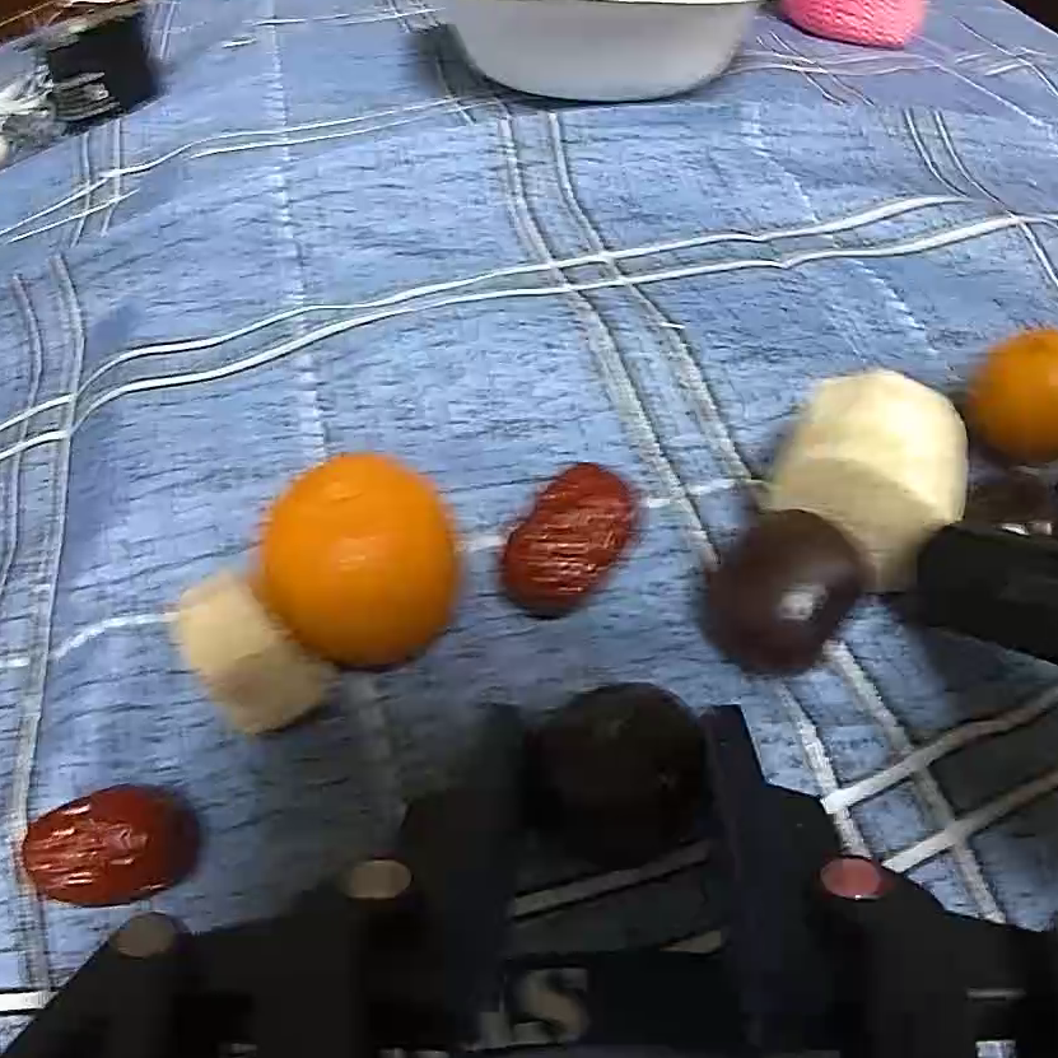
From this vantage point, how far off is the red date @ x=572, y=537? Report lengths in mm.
136 millimeters.
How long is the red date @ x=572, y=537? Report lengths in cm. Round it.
3 centimeters.
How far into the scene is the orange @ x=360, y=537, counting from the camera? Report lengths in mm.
118 millimeters.
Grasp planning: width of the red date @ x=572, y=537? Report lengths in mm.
17 millimeters.
